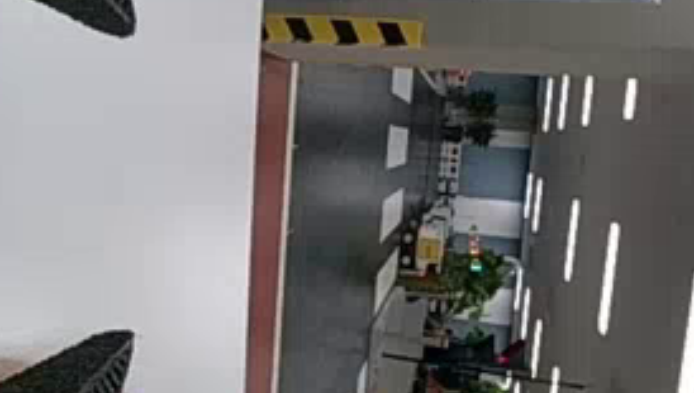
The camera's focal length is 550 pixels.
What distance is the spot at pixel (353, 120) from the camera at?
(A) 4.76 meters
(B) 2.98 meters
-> (A)
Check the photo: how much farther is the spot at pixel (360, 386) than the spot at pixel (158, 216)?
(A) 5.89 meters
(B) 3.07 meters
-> (A)
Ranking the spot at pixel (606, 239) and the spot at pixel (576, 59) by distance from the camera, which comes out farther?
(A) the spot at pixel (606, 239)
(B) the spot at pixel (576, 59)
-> (A)
